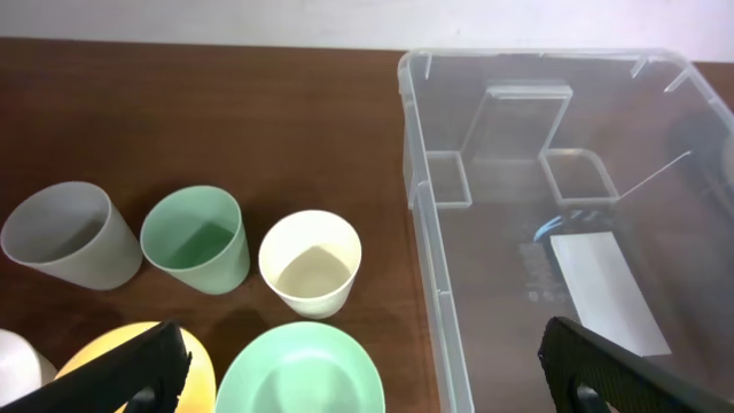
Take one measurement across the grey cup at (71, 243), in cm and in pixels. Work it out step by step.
True span ≈ 8.0 cm
Edges: (59, 278), (93, 183)
Span in pixels = √((93 - 59)² + (278 - 183)²) = 101 px
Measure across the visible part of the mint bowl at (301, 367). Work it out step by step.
True span ≈ 10.7 cm
Edges: (229, 367), (375, 367)
Span in pixels = 375 - 229 = 146 px
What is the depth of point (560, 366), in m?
0.088
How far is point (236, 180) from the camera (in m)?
0.426
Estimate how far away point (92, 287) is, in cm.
32.9
